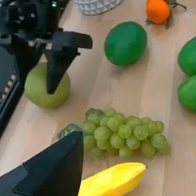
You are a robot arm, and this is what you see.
the pear at x=43, y=92 camera depth - 43.3 cm.
the surface at x=125, y=187 depth - 30.3 cm.
the surface at x=4, y=79 / the pear at x=43, y=92 distance - 185.4 cm.
distance camera to the surface at x=157, y=150 - 33.6 cm.
distance camera to the surface at x=5, y=17 - 35.8 cm.
